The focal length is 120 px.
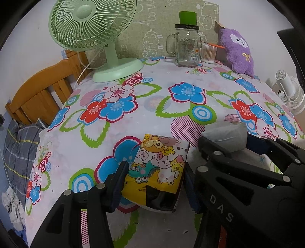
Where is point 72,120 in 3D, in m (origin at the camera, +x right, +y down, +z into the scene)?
(-0.168, -0.026, 0.198)

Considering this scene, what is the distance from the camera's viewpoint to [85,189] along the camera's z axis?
11.5 cm

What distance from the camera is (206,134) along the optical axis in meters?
0.119

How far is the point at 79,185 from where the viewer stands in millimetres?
117

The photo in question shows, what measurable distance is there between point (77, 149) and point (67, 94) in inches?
18.84

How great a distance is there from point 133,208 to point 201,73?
0.342 metres

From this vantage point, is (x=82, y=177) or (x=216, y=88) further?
(x=216, y=88)

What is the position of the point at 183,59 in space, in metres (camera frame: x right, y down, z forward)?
(0.089, -0.219, 0.292)

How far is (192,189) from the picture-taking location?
7.4cm

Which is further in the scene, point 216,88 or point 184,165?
point 216,88

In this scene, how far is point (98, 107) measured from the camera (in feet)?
0.695

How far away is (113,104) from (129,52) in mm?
318

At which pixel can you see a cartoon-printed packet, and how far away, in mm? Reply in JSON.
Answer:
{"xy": [158, 168], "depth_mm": 103}

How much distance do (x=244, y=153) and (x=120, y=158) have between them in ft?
0.548

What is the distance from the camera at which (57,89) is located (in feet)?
1.354

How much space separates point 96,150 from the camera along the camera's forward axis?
5.92 inches

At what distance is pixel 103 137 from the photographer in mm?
163

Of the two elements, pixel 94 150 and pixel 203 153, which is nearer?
pixel 203 153
